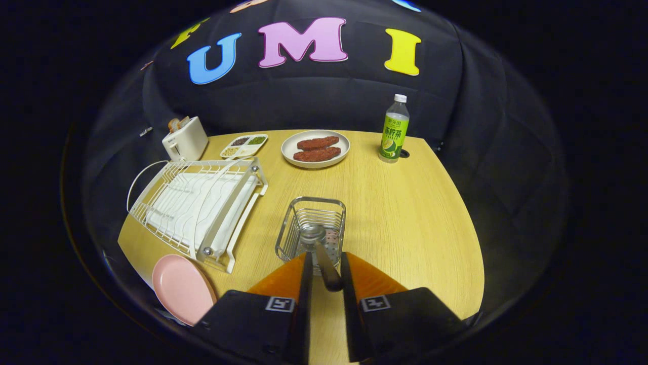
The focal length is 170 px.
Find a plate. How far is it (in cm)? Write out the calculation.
Pixel: (289, 147)
Edge pixels: (281, 149), (349, 149)
Span in the image = 349 - 281 = 68 px
Actual span ≈ 19.5 cm
Distance from the camera = focal length * actual span / span in the image = 170 * 19.5 / 68 = 48.8 cm
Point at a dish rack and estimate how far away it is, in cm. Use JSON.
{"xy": [194, 203], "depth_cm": 31.0}
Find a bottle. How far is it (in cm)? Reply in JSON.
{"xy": [397, 118], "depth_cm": 33.4}
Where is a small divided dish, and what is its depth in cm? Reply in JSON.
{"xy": [244, 150], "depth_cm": 46.7}
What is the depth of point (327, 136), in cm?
50.4
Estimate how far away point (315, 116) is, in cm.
60.5
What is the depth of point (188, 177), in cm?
38.5
